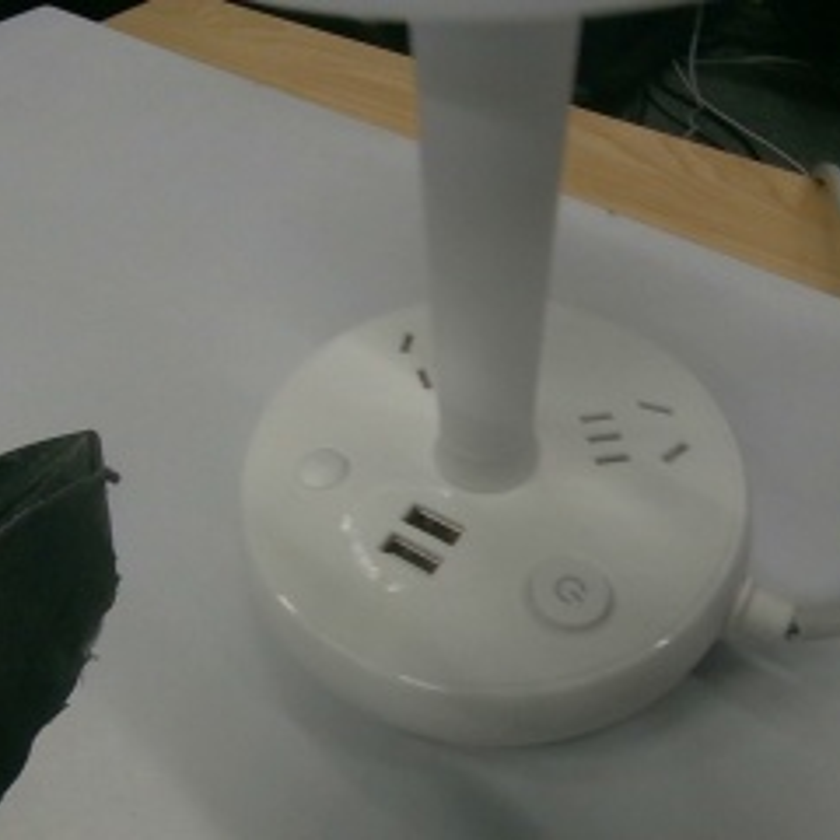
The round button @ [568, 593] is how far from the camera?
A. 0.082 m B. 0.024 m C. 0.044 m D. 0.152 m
D.
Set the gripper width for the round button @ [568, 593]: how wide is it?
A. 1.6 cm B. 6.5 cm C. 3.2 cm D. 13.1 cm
A.
